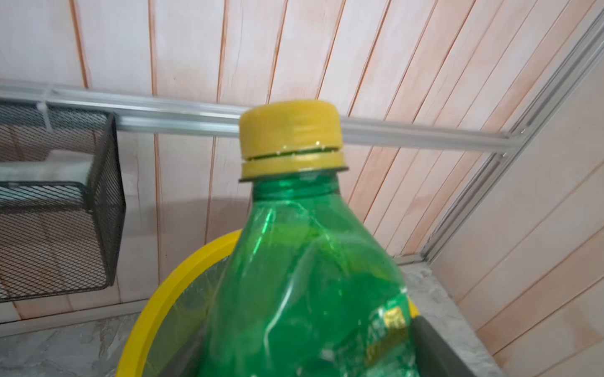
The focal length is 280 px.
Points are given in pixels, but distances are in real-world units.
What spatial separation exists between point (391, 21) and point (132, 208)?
1.500ft

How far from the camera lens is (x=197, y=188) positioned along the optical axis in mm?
454

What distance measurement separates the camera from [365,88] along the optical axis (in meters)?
0.436

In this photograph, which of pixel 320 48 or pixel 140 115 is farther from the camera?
pixel 320 48

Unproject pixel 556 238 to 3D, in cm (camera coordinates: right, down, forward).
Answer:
(52.5, 9.6, 56.7)

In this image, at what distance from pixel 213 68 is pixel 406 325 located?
1.146ft

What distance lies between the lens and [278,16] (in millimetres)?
334

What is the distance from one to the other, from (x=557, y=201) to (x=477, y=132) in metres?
0.213

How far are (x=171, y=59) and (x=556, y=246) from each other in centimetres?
76.2

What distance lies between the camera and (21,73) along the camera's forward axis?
0.291m

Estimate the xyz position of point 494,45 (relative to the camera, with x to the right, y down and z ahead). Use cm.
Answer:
(32.7, -22.7, 45.3)

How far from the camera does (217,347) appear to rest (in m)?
0.077

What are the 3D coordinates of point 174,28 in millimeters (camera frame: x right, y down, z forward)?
(-141, -166, 309)

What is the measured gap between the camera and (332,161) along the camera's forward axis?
85 mm

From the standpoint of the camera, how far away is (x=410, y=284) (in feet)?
2.397

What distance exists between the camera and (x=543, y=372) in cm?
60.3

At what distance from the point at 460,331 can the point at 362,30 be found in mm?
663

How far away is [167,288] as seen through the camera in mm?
260

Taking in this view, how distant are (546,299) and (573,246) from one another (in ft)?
0.410

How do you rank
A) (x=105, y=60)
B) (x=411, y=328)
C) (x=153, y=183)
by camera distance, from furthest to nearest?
(x=153, y=183) → (x=105, y=60) → (x=411, y=328)

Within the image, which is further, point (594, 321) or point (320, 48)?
point (594, 321)

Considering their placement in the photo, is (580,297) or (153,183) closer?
(153,183)

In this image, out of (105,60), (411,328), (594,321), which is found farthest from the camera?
(594,321)
